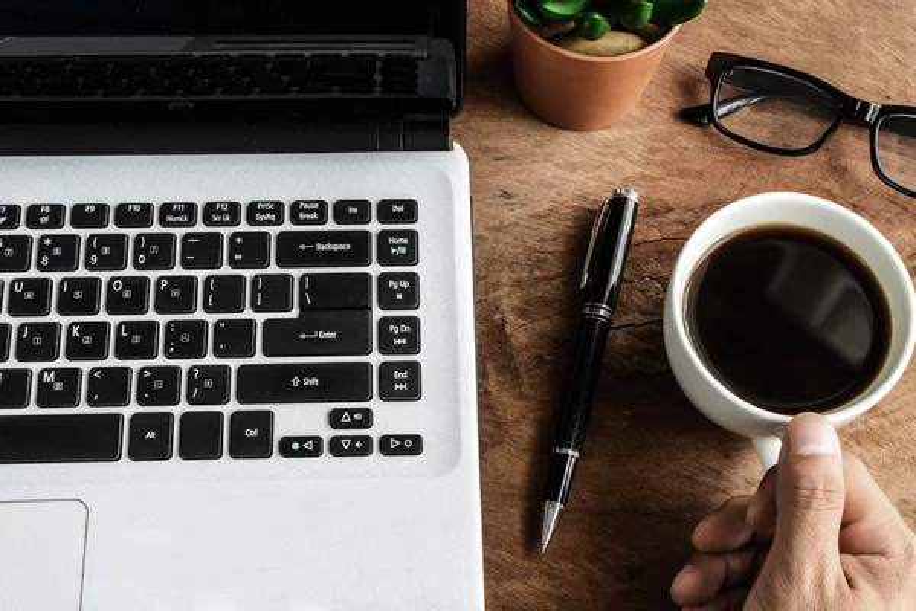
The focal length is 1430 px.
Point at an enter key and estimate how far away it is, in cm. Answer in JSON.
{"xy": [319, 333], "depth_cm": 54.4}
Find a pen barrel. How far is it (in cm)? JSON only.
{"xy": [583, 381], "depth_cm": 57.3}
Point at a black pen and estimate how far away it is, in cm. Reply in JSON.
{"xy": [590, 345], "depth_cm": 57.7}
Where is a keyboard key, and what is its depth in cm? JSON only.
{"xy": [304, 382], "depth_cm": 54.0}
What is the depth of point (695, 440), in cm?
58.2
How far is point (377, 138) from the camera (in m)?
0.574
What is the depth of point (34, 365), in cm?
54.1
